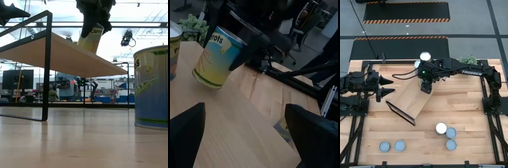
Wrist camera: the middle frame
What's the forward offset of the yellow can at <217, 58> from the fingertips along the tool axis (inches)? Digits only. 6.5
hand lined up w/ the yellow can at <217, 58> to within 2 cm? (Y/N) N.
